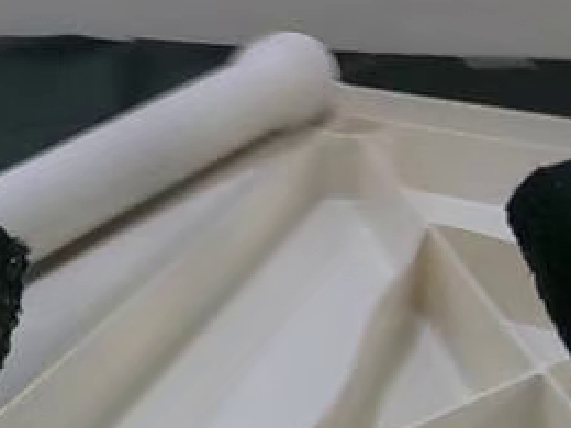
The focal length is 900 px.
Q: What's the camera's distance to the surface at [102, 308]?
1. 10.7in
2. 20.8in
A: 1
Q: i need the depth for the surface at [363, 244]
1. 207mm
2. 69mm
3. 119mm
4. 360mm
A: 4
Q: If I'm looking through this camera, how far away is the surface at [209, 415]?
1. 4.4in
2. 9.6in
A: 2
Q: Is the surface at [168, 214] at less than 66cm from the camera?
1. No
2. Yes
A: 2
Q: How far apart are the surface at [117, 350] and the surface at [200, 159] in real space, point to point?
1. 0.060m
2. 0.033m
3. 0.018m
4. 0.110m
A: 4
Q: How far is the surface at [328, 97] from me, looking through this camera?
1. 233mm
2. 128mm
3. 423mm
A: 3
